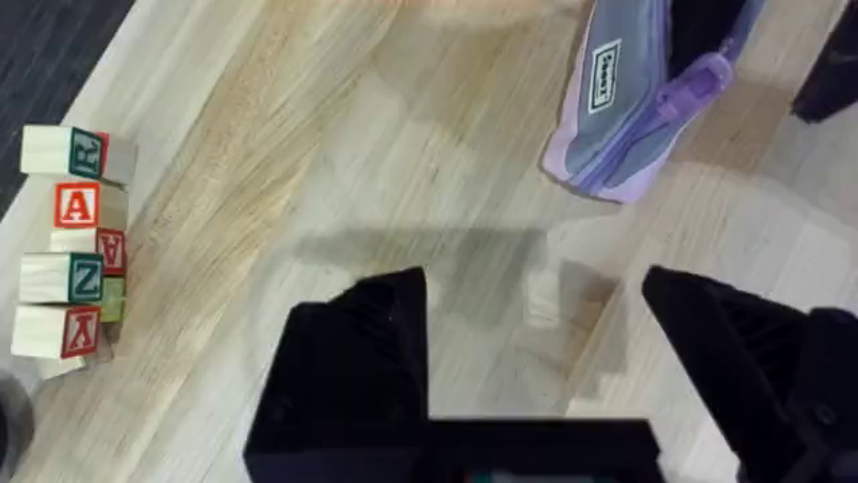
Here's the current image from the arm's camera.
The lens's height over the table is thirty-four centimetres.
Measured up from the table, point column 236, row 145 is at zero centimetres.
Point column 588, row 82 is four centimetres above the table.
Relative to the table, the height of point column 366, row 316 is twenty-one centimetres.
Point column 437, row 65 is zero centimetres above the table.
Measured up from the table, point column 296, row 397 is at twenty-four centimetres.
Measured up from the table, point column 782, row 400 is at twenty-two centimetres.
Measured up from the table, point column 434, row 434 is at twenty-five centimetres.
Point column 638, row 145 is seven centimetres above the table.
